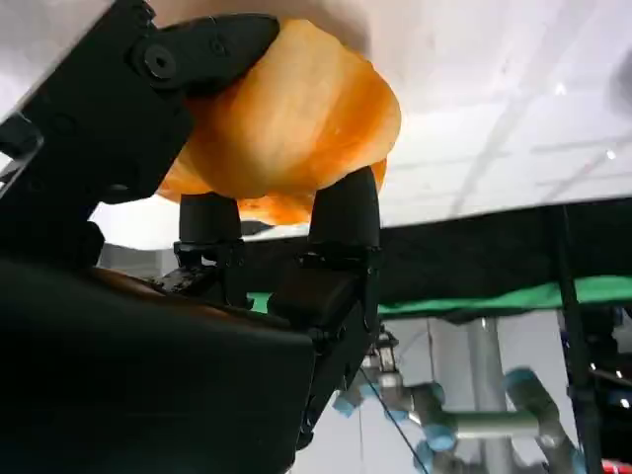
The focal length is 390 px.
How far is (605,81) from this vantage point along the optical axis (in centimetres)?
17.7

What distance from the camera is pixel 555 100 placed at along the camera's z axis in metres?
0.193

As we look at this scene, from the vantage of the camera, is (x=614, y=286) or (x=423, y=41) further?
(x=614, y=286)

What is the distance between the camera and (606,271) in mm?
664

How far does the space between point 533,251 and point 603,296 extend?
0.583ft

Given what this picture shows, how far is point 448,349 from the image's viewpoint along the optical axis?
160.0 centimetres

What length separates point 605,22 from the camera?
13.9 cm

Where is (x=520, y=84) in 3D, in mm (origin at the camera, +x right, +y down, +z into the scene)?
(95, -72, 178)

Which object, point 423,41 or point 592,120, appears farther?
point 592,120

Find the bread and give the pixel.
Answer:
(287, 129)

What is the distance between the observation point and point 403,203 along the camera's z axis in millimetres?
378

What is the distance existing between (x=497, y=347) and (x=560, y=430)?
452 millimetres

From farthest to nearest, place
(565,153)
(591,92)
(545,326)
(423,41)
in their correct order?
(545,326) → (565,153) → (591,92) → (423,41)

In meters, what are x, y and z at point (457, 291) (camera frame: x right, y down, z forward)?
(0.266, 0.097, 0.727)

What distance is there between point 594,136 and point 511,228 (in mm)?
514

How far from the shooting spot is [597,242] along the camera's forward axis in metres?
0.673

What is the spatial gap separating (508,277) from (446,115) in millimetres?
595

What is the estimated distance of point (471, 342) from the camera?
156.1cm
